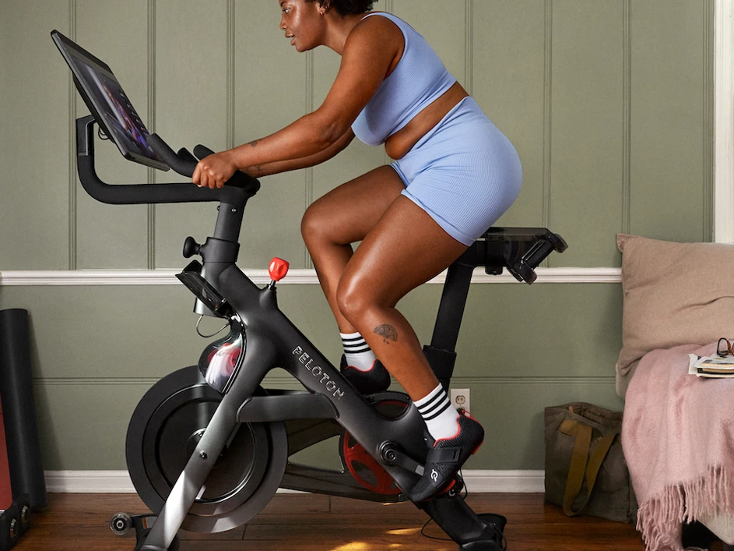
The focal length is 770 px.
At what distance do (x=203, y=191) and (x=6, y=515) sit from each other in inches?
45.1

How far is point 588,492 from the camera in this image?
2515mm

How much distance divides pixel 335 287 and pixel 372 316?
0.24 m

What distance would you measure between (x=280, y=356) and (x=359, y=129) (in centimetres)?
65

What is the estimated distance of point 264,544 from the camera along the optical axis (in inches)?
89.2

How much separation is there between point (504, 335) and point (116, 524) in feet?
4.94

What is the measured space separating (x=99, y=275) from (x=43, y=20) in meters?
0.96

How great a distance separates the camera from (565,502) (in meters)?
2.54

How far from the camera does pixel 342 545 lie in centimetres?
226

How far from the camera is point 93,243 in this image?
2.76 m

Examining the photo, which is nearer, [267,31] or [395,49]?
[395,49]

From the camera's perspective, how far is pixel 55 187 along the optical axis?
2.74 m

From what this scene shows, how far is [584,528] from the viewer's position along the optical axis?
8.07ft

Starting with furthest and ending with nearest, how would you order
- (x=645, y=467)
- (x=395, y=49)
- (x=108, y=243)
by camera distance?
1. (x=108, y=243)
2. (x=645, y=467)
3. (x=395, y=49)

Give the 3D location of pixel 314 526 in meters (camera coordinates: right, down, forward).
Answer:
(-0.17, 0.79, 2.42)

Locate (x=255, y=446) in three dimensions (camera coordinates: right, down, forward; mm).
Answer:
(-304, 463, 2065)

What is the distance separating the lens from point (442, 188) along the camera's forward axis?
1.94m

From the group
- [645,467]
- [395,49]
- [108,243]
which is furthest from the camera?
[108,243]

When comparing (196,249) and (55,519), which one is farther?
(55,519)

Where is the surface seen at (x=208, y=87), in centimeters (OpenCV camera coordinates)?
(-58, -69, 277)

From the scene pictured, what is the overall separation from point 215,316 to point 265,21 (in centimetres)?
129

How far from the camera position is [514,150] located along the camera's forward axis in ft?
6.56

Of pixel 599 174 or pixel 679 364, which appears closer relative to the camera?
pixel 679 364
